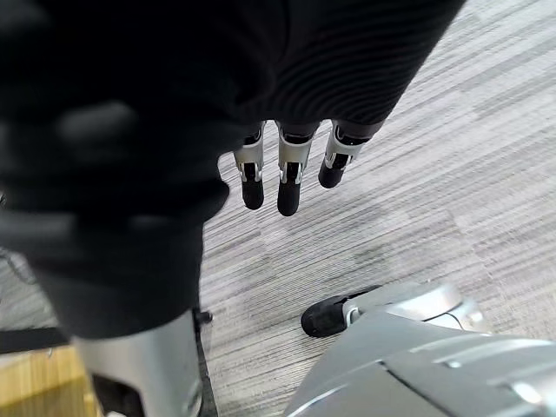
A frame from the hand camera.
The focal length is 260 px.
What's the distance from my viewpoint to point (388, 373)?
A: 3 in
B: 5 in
B
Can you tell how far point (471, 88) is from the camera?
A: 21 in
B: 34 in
A
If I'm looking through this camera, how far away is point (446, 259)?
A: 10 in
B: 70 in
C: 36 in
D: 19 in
D
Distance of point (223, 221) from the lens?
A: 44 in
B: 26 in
B
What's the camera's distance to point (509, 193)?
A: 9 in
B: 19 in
B
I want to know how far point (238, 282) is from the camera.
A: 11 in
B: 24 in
B
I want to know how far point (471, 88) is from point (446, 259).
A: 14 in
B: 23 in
A
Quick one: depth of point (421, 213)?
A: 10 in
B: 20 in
B
